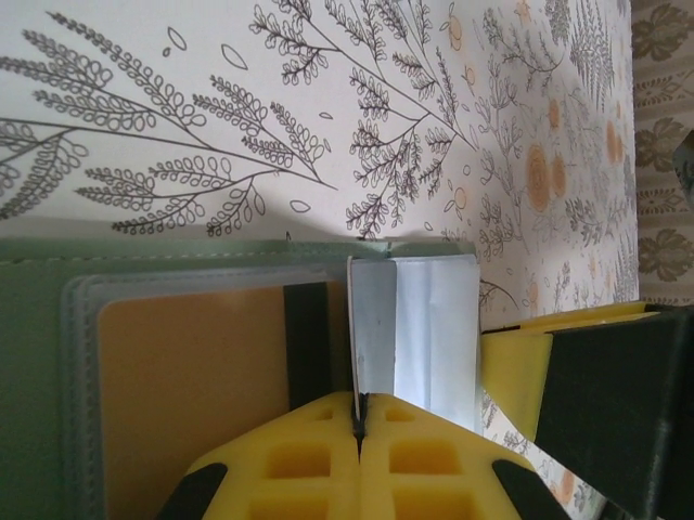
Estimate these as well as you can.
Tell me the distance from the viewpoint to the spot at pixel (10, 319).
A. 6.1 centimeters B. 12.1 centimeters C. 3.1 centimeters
A. 6.1 centimeters
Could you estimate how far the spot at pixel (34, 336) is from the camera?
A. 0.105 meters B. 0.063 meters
B. 0.063 meters
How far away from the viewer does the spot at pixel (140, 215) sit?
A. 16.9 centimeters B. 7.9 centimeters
B. 7.9 centimeters
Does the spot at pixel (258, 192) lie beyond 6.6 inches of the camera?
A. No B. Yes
A. No
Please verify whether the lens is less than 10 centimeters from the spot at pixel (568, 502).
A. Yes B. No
B. No
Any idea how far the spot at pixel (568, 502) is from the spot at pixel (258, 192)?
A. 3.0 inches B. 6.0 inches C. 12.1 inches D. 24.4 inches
C. 12.1 inches
